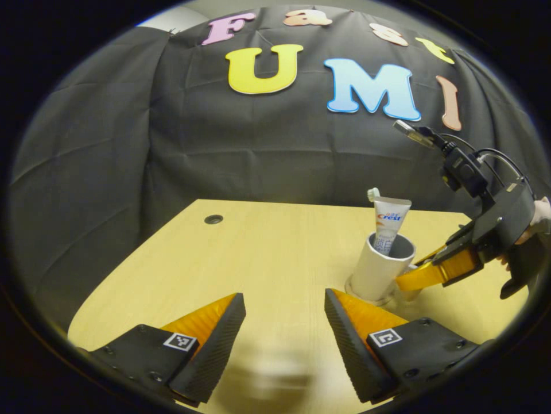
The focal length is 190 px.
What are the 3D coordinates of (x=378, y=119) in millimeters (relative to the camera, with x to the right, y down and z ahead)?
(411, -407, 580)

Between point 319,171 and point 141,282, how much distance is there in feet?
2.416

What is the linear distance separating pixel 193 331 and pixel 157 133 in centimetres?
112.8

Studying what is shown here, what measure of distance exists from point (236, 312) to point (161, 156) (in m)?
1.059

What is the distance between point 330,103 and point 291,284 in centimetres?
72.5

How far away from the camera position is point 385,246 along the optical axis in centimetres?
24.1

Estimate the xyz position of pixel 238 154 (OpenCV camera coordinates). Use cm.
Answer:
(-16.4, -26.4, 77.1)

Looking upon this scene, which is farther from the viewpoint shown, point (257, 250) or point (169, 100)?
point (169, 100)

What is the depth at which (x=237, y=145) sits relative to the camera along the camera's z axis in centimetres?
75.6

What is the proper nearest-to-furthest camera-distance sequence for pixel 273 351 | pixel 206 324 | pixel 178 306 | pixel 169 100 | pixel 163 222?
pixel 206 324, pixel 273 351, pixel 178 306, pixel 169 100, pixel 163 222

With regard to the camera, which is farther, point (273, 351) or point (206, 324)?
point (273, 351)

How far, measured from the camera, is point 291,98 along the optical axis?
0.631m

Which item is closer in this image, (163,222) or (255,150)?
(255,150)

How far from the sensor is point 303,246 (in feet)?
1.449

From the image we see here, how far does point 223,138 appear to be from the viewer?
0.758 metres

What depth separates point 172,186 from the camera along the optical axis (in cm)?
91.7

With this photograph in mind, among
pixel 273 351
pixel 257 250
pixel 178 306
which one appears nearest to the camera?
pixel 273 351

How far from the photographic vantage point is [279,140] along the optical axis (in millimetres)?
711

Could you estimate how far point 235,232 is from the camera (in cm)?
51.2

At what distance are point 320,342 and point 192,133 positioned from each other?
0.987m

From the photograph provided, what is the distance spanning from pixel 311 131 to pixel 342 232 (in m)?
0.460

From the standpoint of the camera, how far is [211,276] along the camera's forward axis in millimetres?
344

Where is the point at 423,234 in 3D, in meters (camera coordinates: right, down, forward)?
(0.453, 0.093, 0.424)
